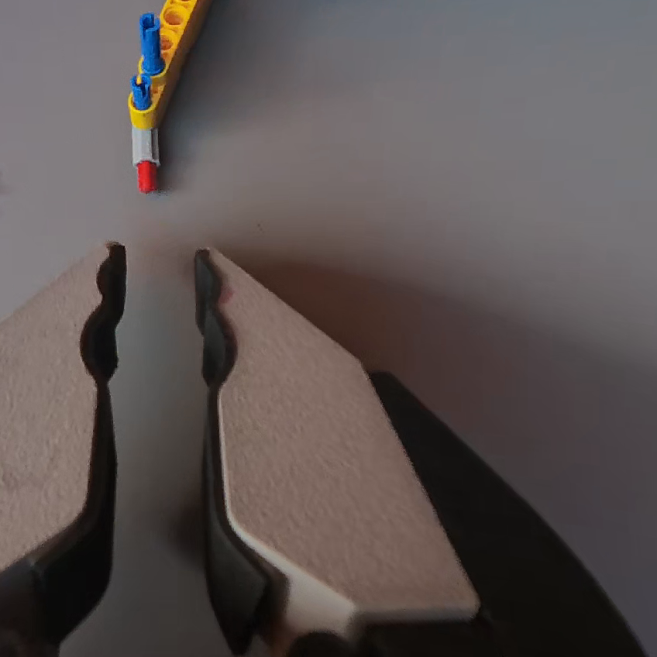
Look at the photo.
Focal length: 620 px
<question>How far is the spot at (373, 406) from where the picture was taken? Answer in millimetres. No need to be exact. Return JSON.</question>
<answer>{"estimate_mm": 94}</answer>
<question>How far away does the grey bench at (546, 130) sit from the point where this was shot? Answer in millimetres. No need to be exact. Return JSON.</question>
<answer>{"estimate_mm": 193}</answer>
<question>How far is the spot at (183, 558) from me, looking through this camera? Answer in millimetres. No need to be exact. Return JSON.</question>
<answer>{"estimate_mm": 142}</answer>
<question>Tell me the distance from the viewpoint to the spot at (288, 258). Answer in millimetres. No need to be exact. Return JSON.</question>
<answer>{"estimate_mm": 167}</answer>
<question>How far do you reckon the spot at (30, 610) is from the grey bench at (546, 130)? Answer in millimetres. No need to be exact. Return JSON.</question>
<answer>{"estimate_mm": 179}</answer>
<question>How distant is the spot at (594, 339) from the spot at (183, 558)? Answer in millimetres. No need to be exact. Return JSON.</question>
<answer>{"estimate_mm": 115}</answer>
